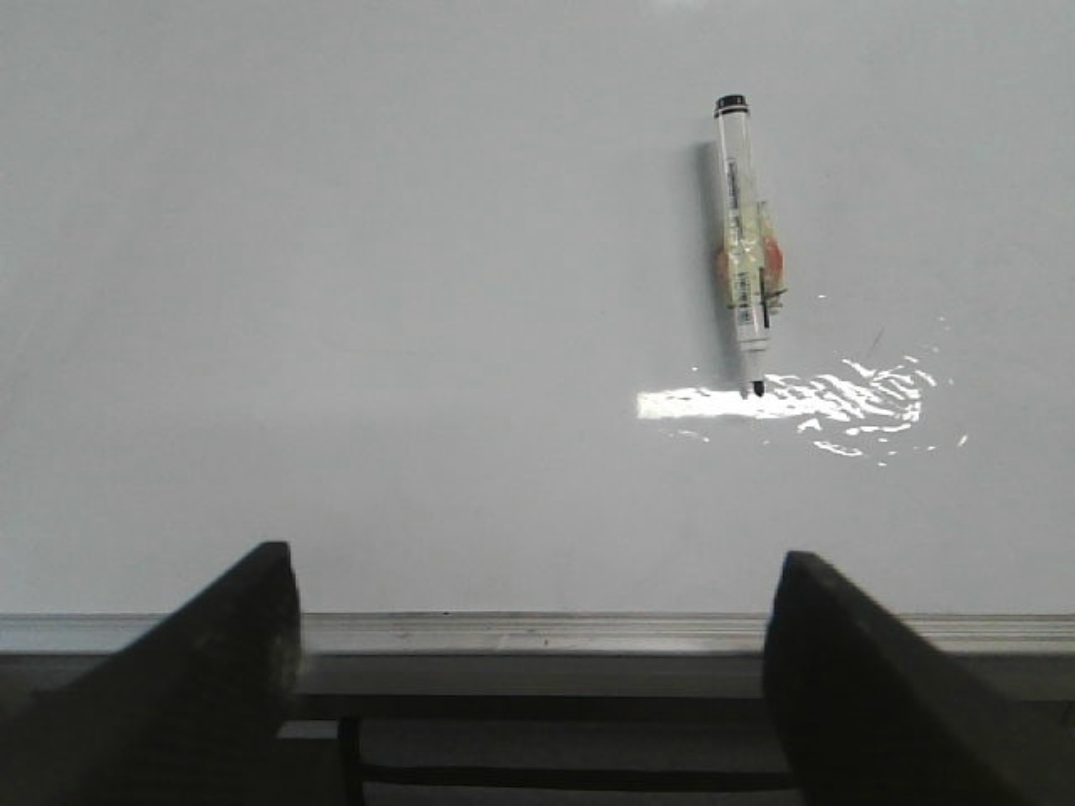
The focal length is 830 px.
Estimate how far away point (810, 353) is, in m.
0.391
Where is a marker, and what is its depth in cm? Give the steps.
Position in the image: (751, 261)
Opposite edges: (742, 97), (757, 395)
Apparent span = sqrt((757 - 742)^2 + (395 - 97)^2) = 298 px
Real span: about 13.7 cm
Distance from the camera = focal length * real span / apparent span = 830 * 13.7 / 298 = 38.2 cm
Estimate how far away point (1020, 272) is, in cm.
38.8
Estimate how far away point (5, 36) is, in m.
0.425
